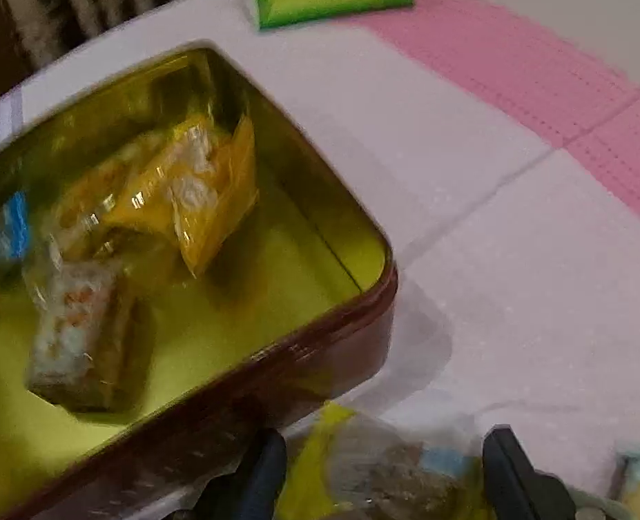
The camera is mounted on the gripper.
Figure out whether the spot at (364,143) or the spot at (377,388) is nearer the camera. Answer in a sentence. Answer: Comparing how far the spot at (377,388) and the spot at (364,143) are from the camera, the nearer is the spot at (377,388).
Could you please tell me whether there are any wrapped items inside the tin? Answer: Yes, there are some wrapped items inside the tin.
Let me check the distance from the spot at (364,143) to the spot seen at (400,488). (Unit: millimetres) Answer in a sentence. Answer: Measured in 3D, the distance from the spot at (364,143) to the spot seen at (400,488) is 164 mm.
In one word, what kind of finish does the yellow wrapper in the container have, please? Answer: Shiny
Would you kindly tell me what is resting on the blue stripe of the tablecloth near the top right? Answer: The wide stripe near the top right is actually pink, not blue, and a bright green item sits near its upper end.
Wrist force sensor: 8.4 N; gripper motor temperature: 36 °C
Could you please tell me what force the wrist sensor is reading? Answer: The wrist force sensor is reading 8.4 N.
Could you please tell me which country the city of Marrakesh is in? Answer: It is in Morocco.
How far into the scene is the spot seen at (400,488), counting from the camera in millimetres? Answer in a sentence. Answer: The spot seen at (400,488) is at a depth of 107 mm.
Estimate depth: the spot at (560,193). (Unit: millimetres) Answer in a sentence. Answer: In this image, the depth of the spot at (560,193) is roughly 185 mm.
